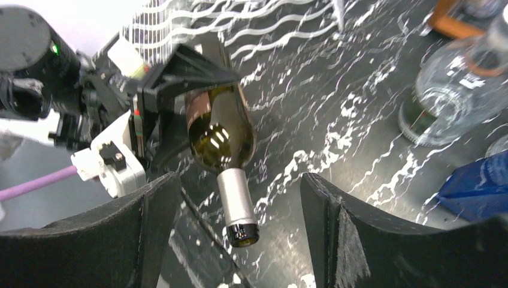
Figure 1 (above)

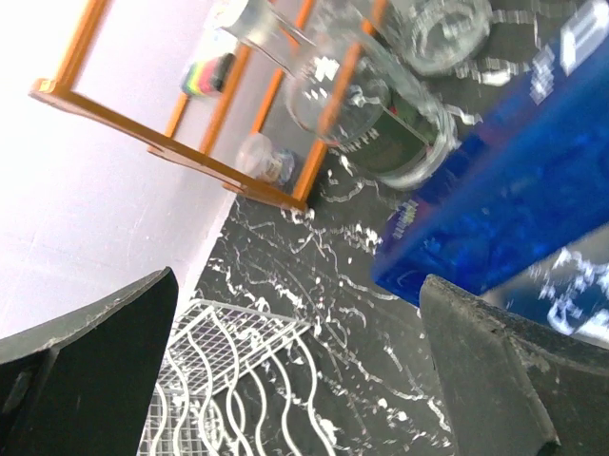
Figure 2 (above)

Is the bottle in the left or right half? right
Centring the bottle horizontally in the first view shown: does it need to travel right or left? left
